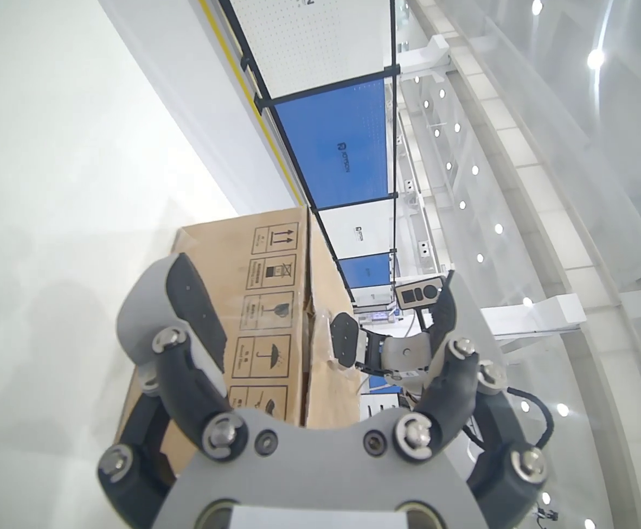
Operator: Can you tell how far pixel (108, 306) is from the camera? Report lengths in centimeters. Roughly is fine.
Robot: That's 22 centimeters.
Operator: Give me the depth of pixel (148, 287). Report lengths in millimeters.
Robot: Roughly 85 millimeters.
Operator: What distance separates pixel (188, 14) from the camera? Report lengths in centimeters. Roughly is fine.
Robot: 129 centimeters or so.
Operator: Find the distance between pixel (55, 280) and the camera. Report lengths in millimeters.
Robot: Roughly 180 millimeters from the viewpoint.
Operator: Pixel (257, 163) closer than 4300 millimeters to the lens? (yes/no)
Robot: Yes.
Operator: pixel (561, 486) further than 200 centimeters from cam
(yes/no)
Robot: Yes.
